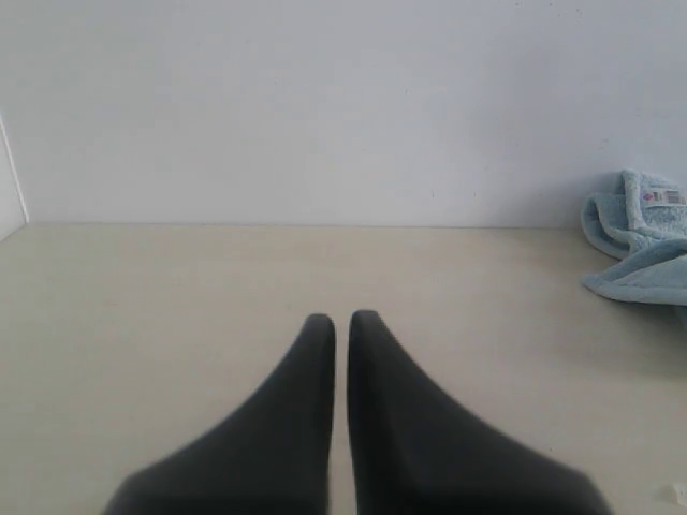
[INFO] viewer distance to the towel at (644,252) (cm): 52
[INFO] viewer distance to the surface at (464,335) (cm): 45
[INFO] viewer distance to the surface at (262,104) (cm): 58
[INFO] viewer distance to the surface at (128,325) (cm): 47
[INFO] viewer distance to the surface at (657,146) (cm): 59
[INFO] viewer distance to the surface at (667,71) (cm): 55
